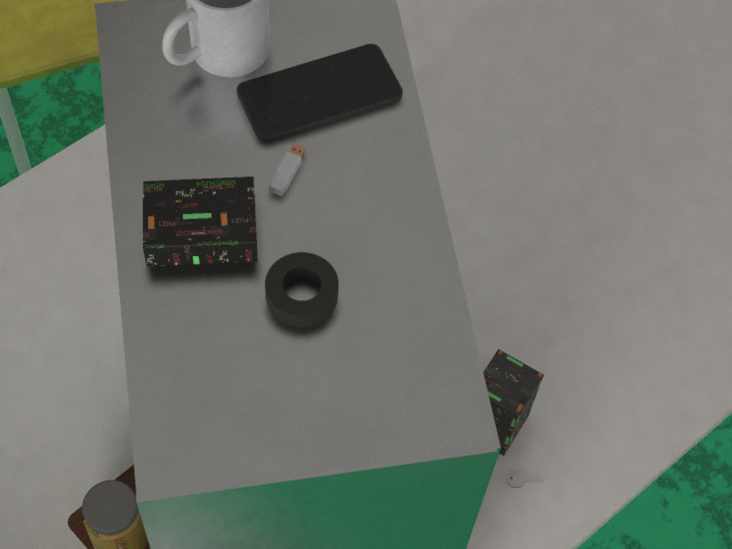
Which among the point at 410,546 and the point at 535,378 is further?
the point at 535,378

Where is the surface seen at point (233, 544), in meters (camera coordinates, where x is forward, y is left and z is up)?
(1.124, 0.113, -0.232)

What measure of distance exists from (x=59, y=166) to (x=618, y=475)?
0.895m

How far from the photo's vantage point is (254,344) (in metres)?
1.074

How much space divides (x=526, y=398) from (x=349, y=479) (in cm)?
59.9

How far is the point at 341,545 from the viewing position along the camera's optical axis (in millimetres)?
1175

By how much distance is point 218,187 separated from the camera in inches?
43.78

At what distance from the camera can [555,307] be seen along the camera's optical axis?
1807mm

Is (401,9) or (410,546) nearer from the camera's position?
(410,546)

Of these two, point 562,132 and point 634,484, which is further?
point 562,132

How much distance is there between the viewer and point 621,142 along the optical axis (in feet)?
6.412

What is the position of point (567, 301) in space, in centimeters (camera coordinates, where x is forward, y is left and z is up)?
(181.3, -27.9, -3.7)

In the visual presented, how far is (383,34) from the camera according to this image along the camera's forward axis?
124.4cm

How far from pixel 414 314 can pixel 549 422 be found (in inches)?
26.66

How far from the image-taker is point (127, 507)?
59.74 inches

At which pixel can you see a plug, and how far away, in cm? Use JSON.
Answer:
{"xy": [286, 170], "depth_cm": 114.9}

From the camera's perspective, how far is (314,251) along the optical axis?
44.13 inches

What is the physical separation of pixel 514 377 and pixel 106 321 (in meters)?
0.558
